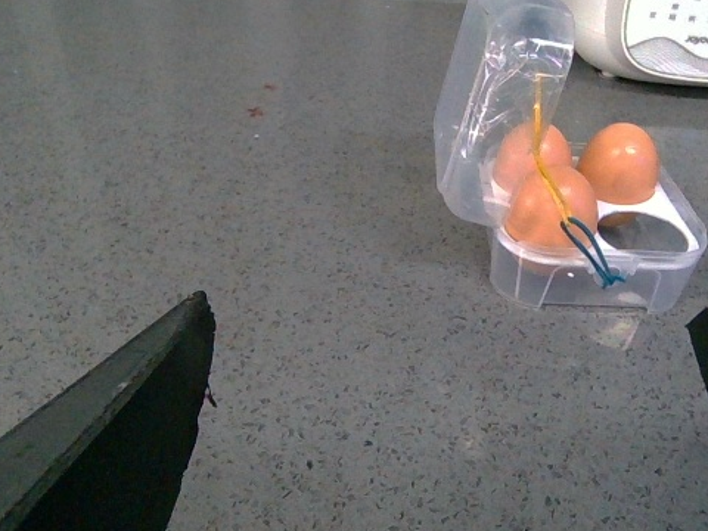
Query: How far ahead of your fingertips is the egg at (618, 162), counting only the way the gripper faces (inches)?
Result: About 7 inches.
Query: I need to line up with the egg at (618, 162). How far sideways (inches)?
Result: Right by 4 inches.
